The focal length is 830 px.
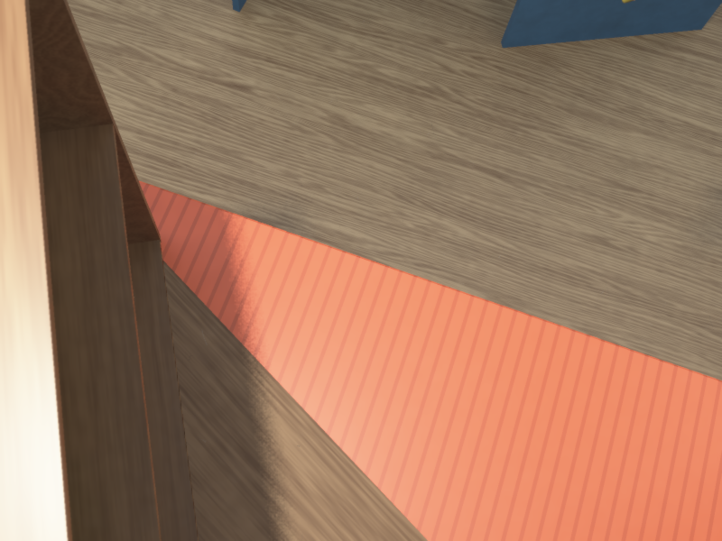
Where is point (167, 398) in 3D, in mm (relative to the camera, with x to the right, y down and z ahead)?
(-143, 95, 616)

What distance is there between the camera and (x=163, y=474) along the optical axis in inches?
23.52

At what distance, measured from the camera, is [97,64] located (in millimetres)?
1562

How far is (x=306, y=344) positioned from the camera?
64.7cm

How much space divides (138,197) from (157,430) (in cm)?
17.0

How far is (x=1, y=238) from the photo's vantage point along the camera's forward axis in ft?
0.886

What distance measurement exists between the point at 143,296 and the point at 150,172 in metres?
0.901

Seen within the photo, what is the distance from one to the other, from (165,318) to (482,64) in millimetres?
1149

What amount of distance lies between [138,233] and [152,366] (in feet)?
0.336

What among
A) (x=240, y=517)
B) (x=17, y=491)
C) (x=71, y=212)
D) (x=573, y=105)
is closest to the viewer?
(x=17, y=491)

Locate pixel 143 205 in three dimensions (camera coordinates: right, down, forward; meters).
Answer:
(-0.156, -0.047, 0.595)

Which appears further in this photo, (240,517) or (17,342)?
(240,517)

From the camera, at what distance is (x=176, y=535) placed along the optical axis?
58.4 centimetres

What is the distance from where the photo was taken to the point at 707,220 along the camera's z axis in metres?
1.547

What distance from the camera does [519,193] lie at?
60.49 inches

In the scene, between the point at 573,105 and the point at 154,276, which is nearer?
the point at 154,276

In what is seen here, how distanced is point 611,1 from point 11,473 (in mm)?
1529

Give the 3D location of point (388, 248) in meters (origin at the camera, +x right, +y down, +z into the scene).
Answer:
(0.049, -0.039, 1.480)

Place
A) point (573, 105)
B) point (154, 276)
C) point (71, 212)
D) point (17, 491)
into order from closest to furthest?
point (17, 491), point (71, 212), point (154, 276), point (573, 105)

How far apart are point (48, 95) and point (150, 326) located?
0.754 feet

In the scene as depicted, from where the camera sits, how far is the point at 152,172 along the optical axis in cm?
149.6

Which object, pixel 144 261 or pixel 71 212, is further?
pixel 144 261

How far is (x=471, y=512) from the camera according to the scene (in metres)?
0.613
